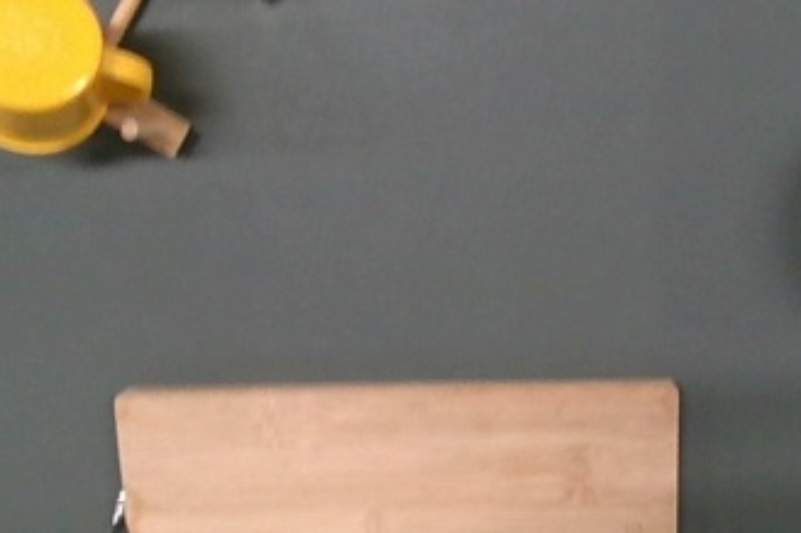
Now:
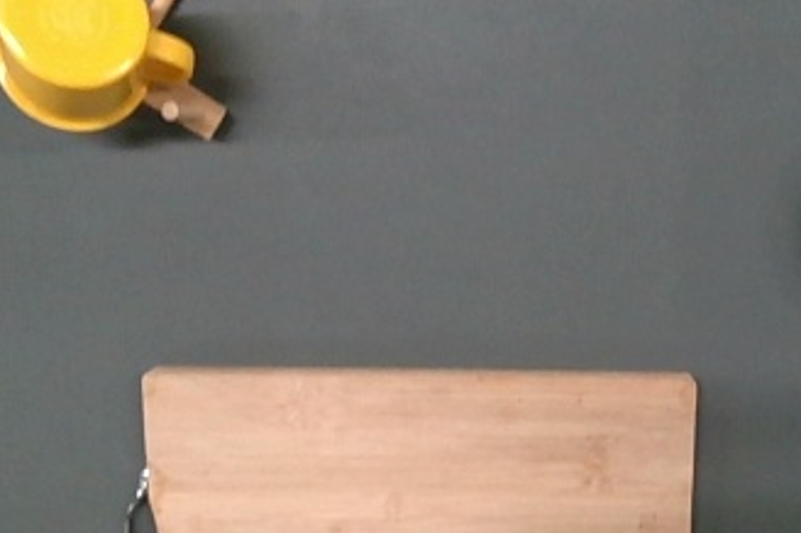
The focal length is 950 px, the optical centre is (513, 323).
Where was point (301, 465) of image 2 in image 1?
[279, 484]
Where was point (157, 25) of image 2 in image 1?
[115, 43]
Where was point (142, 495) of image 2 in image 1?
[119, 518]
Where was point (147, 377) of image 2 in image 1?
[119, 399]
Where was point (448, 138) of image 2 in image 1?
[416, 147]
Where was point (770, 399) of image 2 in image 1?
[754, 404]
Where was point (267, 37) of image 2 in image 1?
[229, 51]
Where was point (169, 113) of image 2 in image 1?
[129, 132]
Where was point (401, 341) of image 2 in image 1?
[376, 355]
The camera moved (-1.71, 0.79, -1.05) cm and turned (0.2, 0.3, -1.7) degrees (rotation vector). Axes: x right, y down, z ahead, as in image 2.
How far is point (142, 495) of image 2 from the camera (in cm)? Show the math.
Match in image 1: (119, 518)
Lens distortion: small
Without the rotation = (119, 518) rotated by (-0.2, -0.3, 1.7) degrees = (107, 510)
Shift in x = 107 - 142 = -35 px
Pixels from centre = 107 - 513 = -406 px
Depth = (focal length · move right - pixels from centre · move ahead) / shift = (950 · (-1.71) - (-406) · (-1.05)) / (-35) = (-1624.5 - 426.3) / (-35) = -2050.8 / (-35) = 58.6 cm
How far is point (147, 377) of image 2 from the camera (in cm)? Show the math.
Match in image 1: (119, 399)
Lens distortion: small
Without the rotation = (119, 399) rotated by (-0.2, -0.3, 1.7) degrees = (111, 391)
Shift in x = 111 - 147 = -36 px
Pixels from centre = 111 - 513 = -402 px
Depth = (focal length · move right - pixels from centre · move ahead) / shift = (950 · (-1.71) - (-402) · (-1.05)) / (-36) = (-1624.5 - 422.1) / (-36) = -2046.6 / (-36) = 56.8 cm
